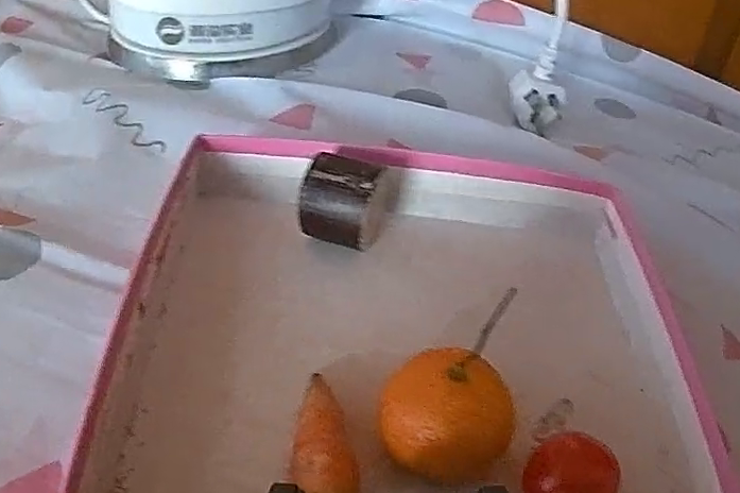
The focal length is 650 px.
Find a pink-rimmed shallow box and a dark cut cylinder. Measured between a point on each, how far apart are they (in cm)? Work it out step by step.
Pink-rimmed shallow box: at (136, 324), depth ≈ 20.0 cm
Dark cut cylinder: at (348, 199), depth ≈ 23.9 cm
Difference in the image plane ≈ 8.1 cm
Depth difference = 23.9 - 20.0 = 3.9 cm
Total distance = sqrt(difference in the image plane^2 + depth difference^2) = sqrt(8.1^2 + 3.9^2) = 9.0 cm
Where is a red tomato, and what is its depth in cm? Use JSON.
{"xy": [571, 478], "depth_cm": 17.8}
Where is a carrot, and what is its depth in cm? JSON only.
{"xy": [324, 448], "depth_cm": 17.9}
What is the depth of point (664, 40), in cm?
43.2
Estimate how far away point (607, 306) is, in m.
0.26
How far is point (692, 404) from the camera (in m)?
0.20
